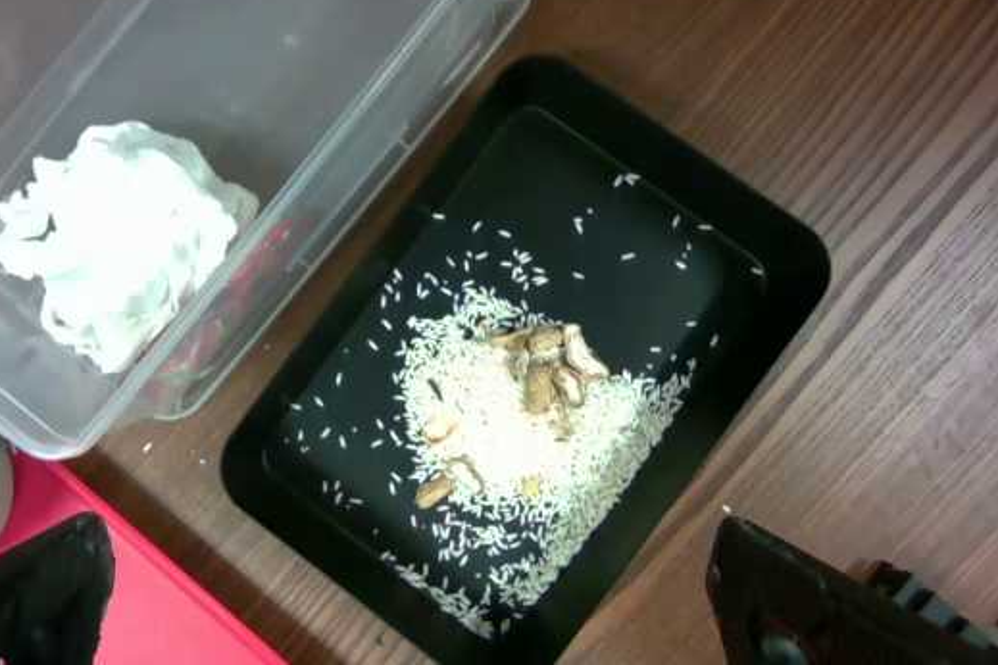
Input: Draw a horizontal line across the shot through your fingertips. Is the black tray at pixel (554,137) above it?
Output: Yes
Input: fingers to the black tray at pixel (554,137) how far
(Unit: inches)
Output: About 11.3 inches
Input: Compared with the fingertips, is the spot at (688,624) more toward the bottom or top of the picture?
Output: Bottom
